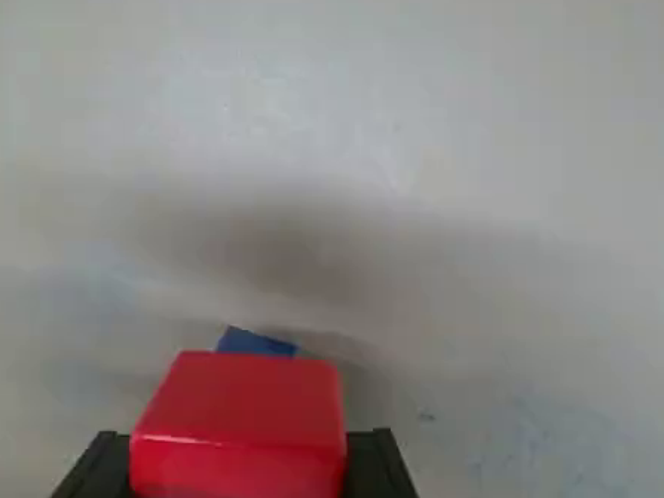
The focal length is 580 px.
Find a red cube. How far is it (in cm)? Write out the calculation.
Position in the image: (236, 446)
Edge pixels: (131, 473), (339, 493)
Span in the image = sqrt((339 - 131)**2 + (493 - 473)**2) = 209 px
Actual span ~ 4.4 cm
Distance = focal length * actual span / span in the image = 580 * 4.4 / 209 = 12.2 cm
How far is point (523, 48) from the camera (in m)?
0.225
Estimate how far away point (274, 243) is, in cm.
24.0
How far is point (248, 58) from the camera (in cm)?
22.9
